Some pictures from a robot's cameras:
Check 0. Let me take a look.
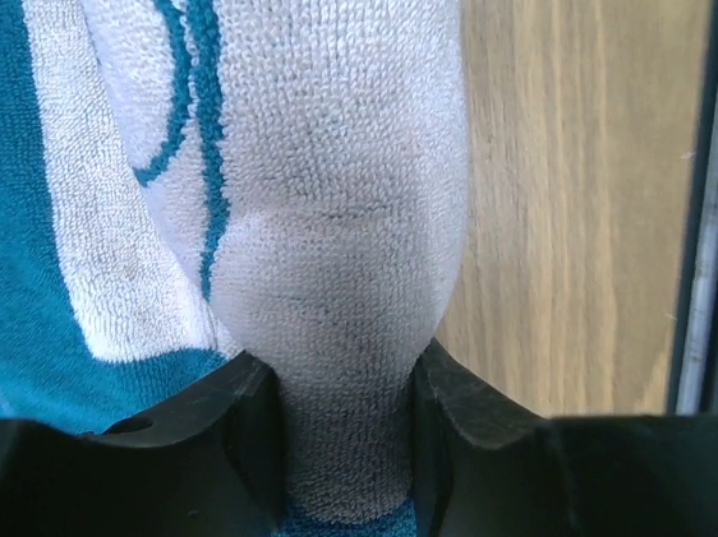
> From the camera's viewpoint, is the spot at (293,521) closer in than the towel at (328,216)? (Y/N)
N
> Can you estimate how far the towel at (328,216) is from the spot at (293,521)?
About 3.0 in
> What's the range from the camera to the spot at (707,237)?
About 7.2 in
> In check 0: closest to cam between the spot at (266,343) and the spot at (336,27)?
The spot at (336,27)
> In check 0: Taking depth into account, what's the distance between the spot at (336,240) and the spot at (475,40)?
About 3.7 in
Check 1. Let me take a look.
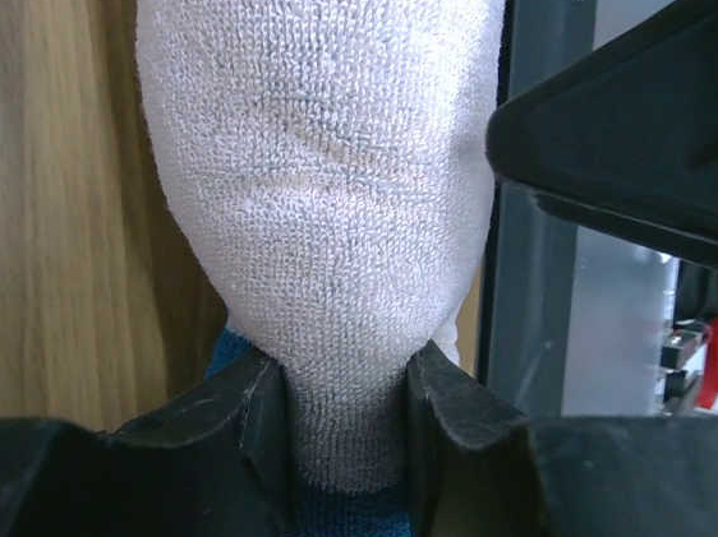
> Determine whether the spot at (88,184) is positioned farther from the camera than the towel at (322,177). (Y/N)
Y
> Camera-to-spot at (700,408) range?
About 34.3 in
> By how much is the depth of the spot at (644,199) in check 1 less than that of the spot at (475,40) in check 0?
2.8 in
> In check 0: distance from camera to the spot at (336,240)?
About 3.8 in
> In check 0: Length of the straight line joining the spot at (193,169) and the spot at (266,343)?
About 1.5 in
